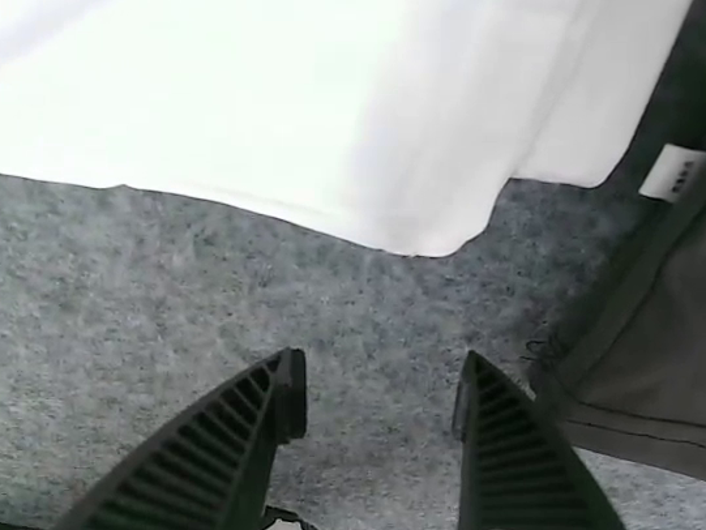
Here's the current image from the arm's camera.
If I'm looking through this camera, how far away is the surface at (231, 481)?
about 9.3 cm
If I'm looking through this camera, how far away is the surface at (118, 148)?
about 15.7 cm
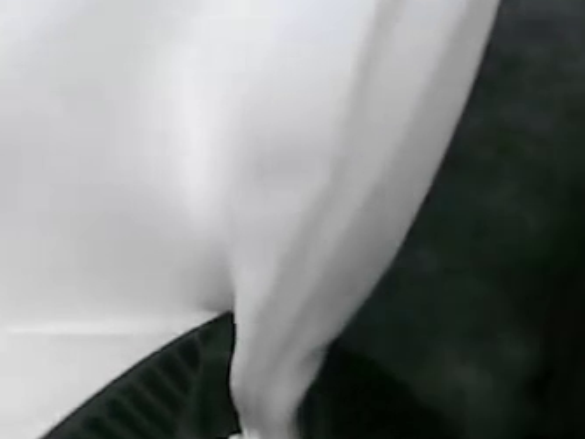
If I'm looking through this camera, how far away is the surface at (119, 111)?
about 10.1 cm
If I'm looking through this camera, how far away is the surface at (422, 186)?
about 10.1 cm
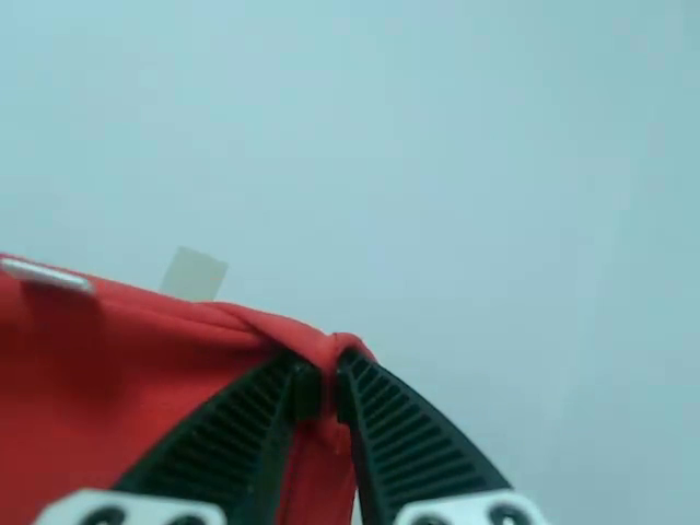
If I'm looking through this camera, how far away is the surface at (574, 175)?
about 69.7 cm
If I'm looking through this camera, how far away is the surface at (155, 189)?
about 56.1 cm
